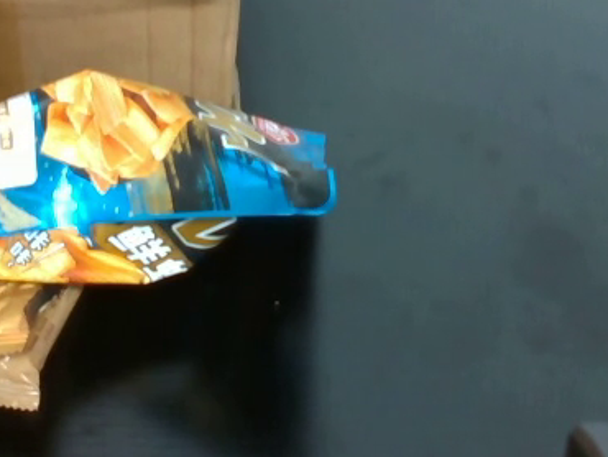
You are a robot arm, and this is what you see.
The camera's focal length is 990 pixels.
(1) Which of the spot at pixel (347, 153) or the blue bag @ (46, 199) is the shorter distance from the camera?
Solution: blue bag @ (46, 199)
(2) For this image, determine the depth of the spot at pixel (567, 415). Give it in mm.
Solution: 371
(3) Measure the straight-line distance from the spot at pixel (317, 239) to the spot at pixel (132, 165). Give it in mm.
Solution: 100
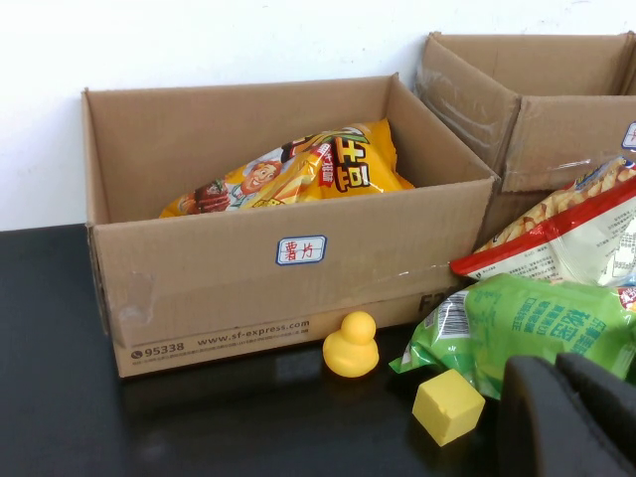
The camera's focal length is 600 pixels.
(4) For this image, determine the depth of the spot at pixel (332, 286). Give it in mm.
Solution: 498
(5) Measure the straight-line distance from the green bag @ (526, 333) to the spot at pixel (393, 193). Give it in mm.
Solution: 141
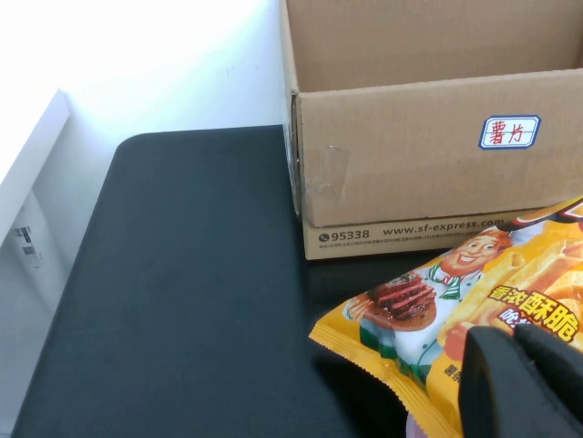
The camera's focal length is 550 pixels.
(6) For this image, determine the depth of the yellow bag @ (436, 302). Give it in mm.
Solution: 309
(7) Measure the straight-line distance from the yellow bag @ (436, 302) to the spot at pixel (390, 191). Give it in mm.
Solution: 122
